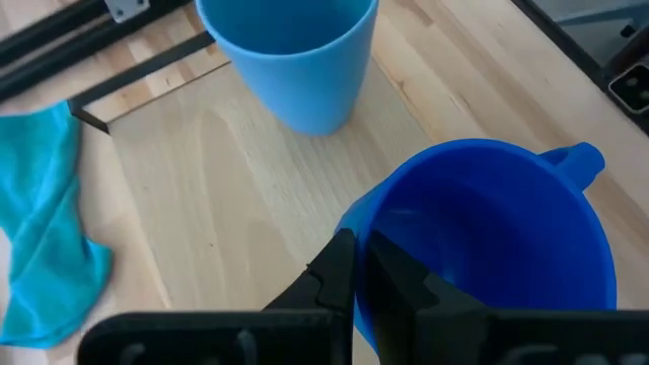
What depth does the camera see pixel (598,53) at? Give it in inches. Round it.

roughly 15 in

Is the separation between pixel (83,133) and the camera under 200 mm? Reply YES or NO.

NO

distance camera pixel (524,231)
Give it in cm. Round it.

roughly 13 cm

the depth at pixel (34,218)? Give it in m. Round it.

roughly 0.35 m

